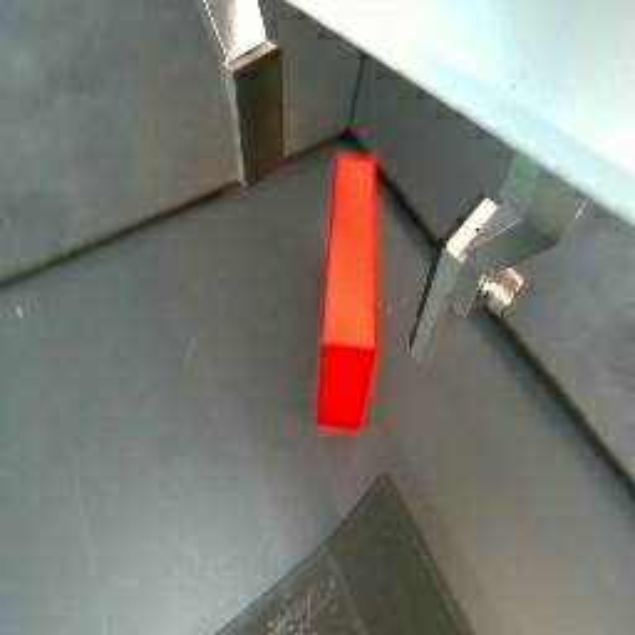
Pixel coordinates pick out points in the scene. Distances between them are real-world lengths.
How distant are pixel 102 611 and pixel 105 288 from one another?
14.9cm

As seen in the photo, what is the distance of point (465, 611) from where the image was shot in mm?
178

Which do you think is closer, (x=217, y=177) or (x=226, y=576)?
(x=226, y=576)

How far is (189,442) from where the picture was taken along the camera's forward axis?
212 mm

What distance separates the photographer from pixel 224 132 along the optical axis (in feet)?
0.957

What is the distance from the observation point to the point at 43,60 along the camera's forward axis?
0.245 meters

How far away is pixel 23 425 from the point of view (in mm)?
214

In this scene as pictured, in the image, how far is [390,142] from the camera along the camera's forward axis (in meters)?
0.306

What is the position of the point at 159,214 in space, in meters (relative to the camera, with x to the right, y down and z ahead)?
(-0.110, -0.058, 0.284)

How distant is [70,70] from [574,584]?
362 mm

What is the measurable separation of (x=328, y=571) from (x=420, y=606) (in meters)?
0.043

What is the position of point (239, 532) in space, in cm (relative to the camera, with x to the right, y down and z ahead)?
(-3.5, 7.9, 19.2)

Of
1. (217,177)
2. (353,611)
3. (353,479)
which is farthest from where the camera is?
(217,177)

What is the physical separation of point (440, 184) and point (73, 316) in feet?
0.845

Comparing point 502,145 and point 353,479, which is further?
point 502,145

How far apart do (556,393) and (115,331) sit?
272 mm

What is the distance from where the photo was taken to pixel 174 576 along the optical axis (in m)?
0.182

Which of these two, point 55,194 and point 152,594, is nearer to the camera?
point 152,594

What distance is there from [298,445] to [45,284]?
19.1 centimetres

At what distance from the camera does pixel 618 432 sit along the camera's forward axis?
203 millimetres

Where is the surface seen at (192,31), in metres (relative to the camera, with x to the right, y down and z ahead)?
(-0.084, -0.155, 0.274)

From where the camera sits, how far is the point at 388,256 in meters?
0.278

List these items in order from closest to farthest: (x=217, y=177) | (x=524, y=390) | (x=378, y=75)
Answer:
(x=524, y=390), (x=217, y=177), (x=378, y=75)
